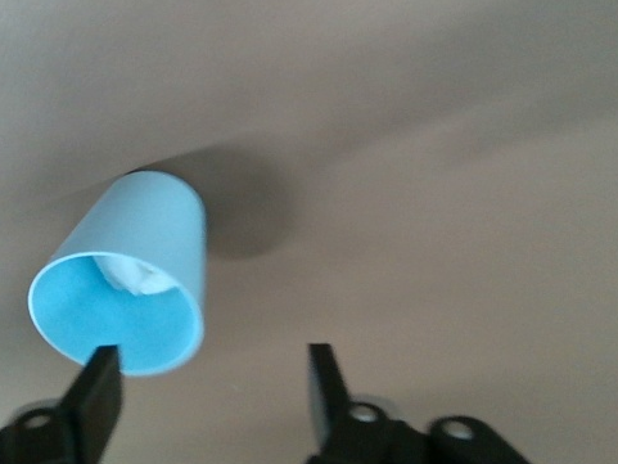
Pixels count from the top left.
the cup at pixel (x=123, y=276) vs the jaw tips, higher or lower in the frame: Higher
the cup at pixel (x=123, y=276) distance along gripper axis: 10 centimeters
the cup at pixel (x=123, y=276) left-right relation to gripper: Left
